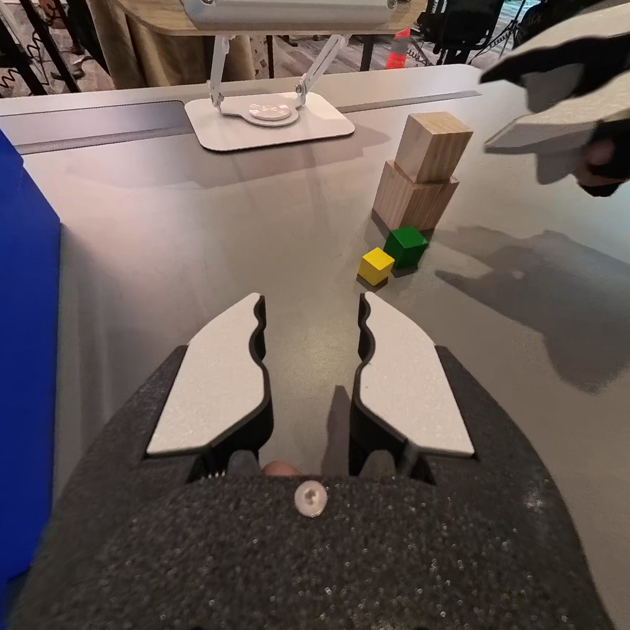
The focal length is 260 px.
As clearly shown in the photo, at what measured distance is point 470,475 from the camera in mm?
56

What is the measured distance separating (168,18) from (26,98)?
34.3cm

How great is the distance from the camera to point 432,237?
272mm

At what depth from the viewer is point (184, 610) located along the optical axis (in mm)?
37

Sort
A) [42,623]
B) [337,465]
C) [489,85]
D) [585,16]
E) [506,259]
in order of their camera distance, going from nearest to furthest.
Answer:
[42,623], [337,465], [585,16], [506,259], [489,85]

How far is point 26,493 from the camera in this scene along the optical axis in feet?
0.392

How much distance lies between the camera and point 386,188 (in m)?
0.261

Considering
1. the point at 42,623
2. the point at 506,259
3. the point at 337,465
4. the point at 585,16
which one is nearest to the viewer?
the point at 42,623

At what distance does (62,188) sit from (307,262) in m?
0.272

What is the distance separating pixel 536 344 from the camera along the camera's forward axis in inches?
8.17

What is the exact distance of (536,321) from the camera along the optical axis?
8.66 inches

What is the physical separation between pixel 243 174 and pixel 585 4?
3.640 metres

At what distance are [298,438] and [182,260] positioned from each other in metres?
0.177

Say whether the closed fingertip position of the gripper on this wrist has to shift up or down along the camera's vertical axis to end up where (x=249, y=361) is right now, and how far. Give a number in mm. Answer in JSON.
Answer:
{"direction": "down", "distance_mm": 24}

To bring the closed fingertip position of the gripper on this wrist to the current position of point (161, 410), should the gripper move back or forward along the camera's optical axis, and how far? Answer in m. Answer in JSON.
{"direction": "back", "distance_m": 0.074}

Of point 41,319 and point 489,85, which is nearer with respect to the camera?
point 41,319

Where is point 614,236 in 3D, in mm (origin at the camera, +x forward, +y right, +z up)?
(293, 332, 87)

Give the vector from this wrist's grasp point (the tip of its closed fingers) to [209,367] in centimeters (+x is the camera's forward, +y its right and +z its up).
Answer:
(-6.1, -3.2, -2.6)

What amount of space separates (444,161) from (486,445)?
236 millimetres

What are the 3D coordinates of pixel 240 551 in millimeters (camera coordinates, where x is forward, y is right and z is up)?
(43, -12, -38)

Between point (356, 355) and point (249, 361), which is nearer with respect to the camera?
point (249, 361)

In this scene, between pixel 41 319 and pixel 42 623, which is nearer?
pixel 42 623

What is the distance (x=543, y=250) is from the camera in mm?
272

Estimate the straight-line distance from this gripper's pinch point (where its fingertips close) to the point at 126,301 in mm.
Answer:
156

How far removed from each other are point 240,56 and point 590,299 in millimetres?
1629

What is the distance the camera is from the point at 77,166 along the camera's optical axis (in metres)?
0.298

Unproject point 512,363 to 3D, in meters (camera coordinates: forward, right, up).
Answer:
(0.197, 0.147, -0.036)
